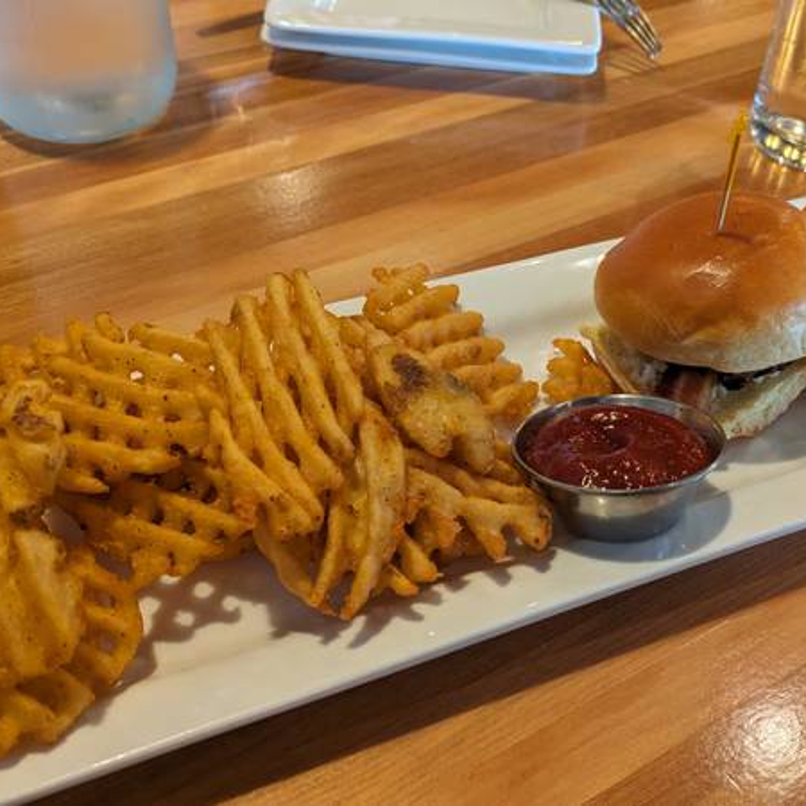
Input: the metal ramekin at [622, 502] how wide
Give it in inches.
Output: 2.0 inches
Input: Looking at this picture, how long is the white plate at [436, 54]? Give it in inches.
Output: 6.2 inches
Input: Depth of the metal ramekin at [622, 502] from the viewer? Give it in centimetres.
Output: 37.0 centimetres
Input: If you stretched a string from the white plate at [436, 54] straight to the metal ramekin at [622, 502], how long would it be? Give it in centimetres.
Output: 31.7 centimetres
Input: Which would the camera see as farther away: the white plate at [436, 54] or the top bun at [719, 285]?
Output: the white plate
